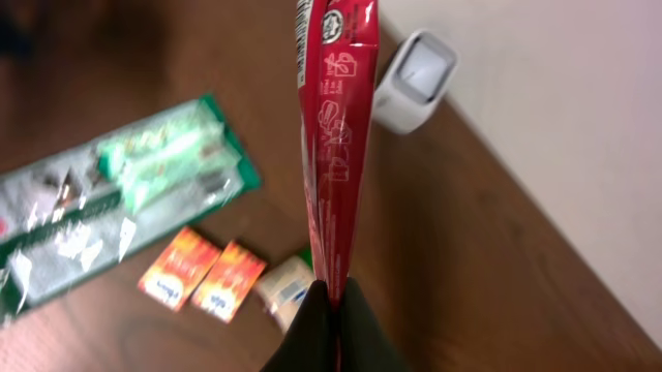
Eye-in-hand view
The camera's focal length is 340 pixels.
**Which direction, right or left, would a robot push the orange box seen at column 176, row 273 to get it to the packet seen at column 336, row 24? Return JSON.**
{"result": "right"}

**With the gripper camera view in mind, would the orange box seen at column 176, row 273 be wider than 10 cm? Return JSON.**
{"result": false}

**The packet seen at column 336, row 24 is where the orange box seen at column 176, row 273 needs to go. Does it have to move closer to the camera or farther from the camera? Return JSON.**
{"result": "closer"}

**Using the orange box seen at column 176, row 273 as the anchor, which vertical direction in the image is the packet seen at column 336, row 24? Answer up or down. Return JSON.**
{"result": "up"}

